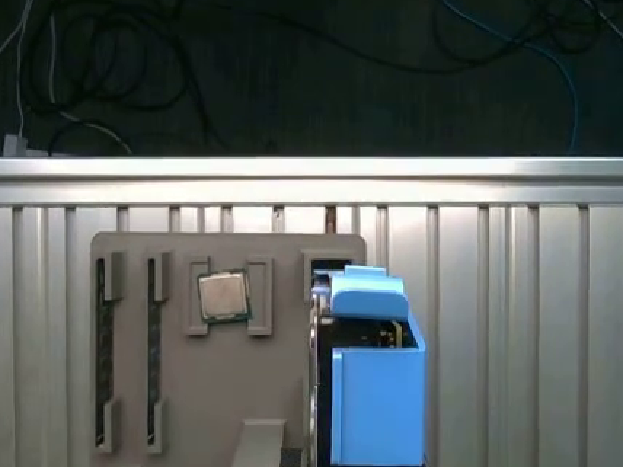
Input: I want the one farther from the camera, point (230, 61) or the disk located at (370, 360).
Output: Point (230, 61)
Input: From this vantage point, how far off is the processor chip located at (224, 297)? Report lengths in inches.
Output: 16.7 inches
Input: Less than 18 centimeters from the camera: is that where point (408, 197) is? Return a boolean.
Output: False
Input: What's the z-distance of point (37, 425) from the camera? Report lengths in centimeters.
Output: 44.1 centimeters
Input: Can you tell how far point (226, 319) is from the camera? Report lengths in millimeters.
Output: 425 millimeters
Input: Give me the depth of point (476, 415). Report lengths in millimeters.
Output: 443 millimeters
